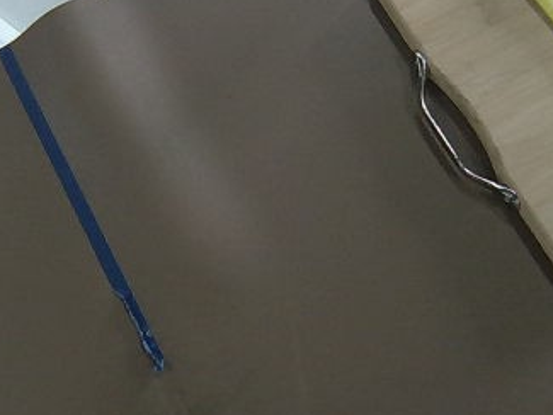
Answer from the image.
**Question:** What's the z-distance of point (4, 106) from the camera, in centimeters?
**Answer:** 53.5 centimeters.

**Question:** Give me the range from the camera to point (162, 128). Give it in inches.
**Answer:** 20.5 inches.

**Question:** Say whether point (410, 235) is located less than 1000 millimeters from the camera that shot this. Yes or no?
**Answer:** Yes.

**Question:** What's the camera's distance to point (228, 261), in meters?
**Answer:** 0.492 meters.

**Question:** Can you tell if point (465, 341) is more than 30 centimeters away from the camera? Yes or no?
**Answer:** Yes.

